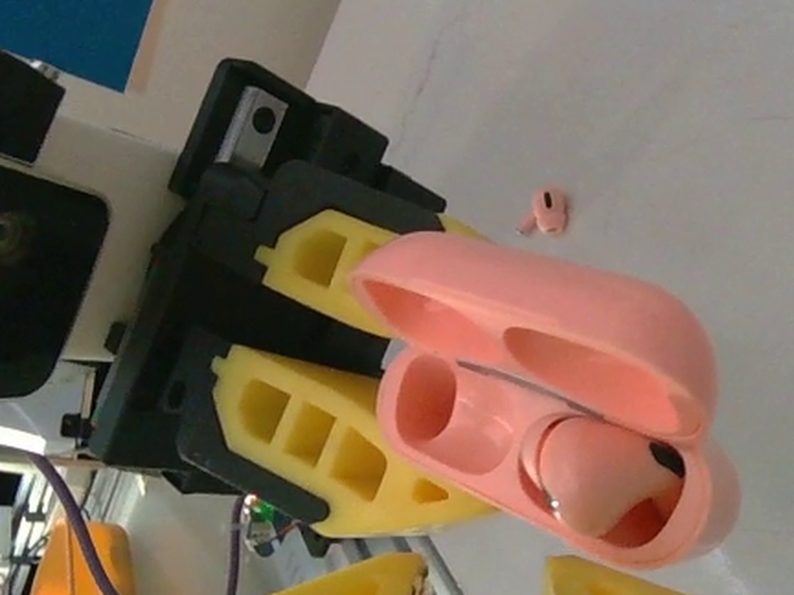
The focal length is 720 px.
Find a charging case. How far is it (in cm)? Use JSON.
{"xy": [524, 338], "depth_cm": 10.0}
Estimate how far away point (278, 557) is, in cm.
50.4
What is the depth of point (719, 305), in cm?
26.9
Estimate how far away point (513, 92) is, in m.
0.398
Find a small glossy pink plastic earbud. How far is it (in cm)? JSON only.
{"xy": [594, 467], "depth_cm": 9.8}
